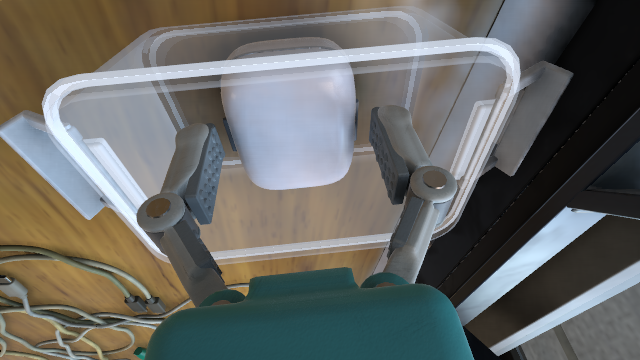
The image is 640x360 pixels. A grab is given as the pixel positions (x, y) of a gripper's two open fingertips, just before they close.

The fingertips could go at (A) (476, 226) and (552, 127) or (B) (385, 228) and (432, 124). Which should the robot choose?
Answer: B

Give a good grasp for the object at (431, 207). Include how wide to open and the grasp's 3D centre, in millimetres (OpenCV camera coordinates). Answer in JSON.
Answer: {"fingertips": [[315, 224], [530, 128]], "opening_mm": 69, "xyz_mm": [27, 1, 99]}

